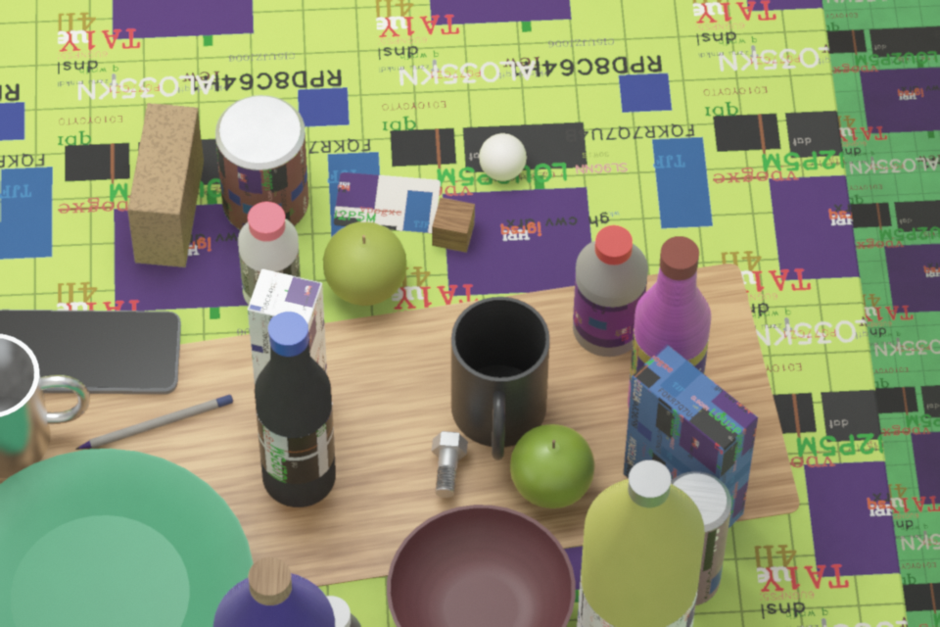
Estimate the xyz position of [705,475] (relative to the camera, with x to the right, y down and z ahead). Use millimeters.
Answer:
(181, 125, 2720)

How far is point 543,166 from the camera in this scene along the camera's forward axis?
3028 mm

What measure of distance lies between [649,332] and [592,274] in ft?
0.318

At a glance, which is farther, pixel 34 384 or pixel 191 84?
pixel 191 84

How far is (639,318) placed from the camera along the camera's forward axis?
2.778 meters

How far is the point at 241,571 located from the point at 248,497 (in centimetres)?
7.9

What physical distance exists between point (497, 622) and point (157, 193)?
457 millimetres

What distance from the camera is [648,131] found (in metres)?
3.047

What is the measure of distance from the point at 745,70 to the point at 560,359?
33.7cm

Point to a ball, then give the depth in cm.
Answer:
[502, 157], 298.9 cm

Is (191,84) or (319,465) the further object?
(191,84)

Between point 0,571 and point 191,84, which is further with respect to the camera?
point 191,84

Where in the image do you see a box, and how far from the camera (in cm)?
[689, 425], 271.6 cm

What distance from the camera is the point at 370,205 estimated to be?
3.005 metres

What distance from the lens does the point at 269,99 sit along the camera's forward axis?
2.929m

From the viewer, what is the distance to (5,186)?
3.014 metres

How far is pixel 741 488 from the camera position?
9.194ft

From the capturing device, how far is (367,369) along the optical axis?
292.0 cm

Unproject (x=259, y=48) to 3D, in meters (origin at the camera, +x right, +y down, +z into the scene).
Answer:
(-0.183, -0.231, 3.091)
